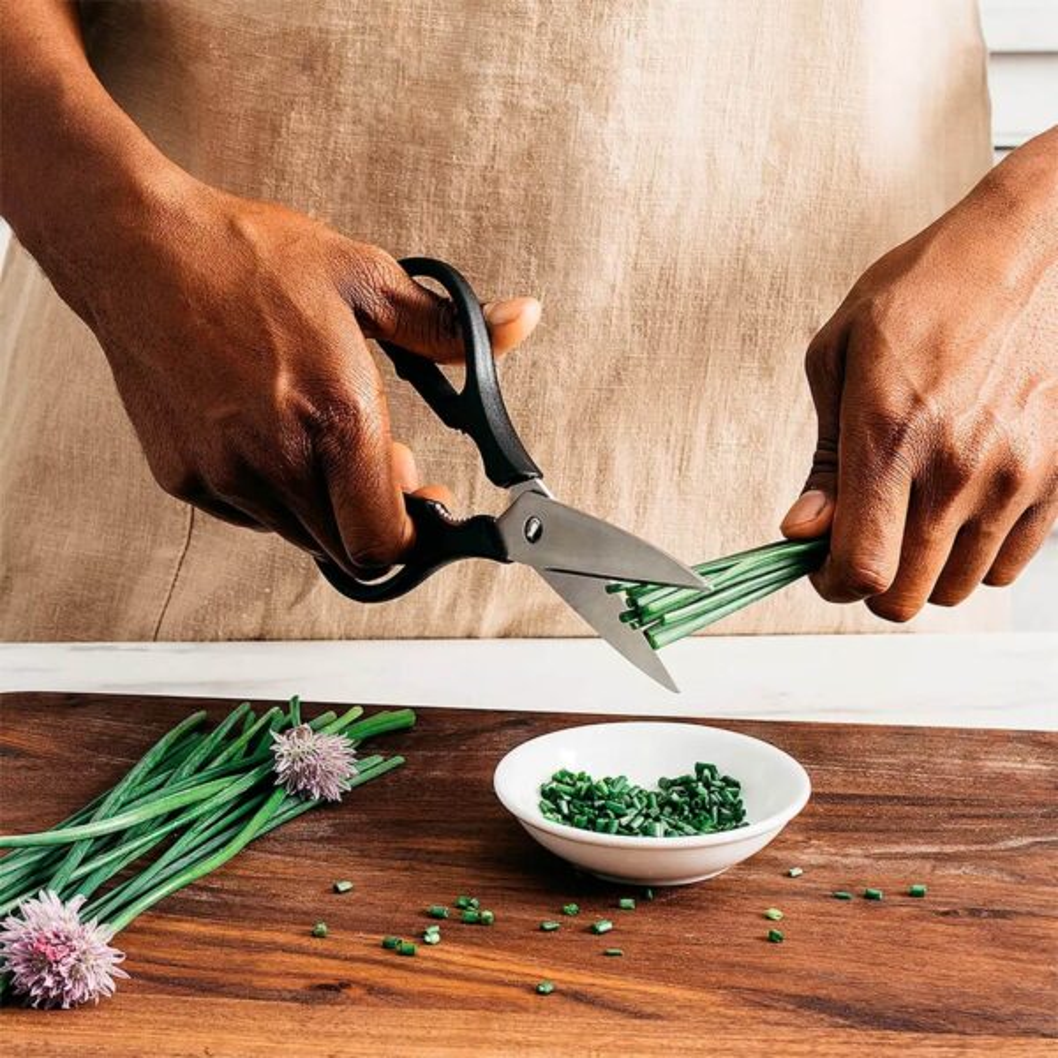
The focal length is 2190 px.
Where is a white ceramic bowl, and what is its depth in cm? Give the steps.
Pixel: (648, 767)
Edges: (496, 789), (806, 799)
Span in pixels = √((806 - 496)² + (799 - 789)²) = 310 px
Physical span ≈ 11.8 cm
Depth = focal length × physical span / span in pixels = 2190 × 11.8 / 310 = 83.4 cm
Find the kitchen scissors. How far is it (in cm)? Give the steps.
Pixel: (529, 508)
Edges: (402, 261), (670, 688)
Span in pixels = √((670 - 402)² + (688 - 261)²) = 504 px
Physical span ≈ 18.4 cm
Depth = focal length × physical span / span in pixels = 2190 × 18.4 / 504 = 80.0 cm
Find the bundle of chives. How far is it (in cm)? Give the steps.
Pixel: (722, 591)
Edges: (628, 623), (827, 545)
Span in pixels = √((827 - 628)² + (623 - 545)²) = 214 px
Physical span ≈ 7.8 cm
Depth = focal length × physical span / span in pixels = 2190 × 7.8 / 214 = 79.8 cm
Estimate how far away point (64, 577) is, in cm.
102.9
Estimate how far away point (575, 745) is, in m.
0.87
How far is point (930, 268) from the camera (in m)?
0.84
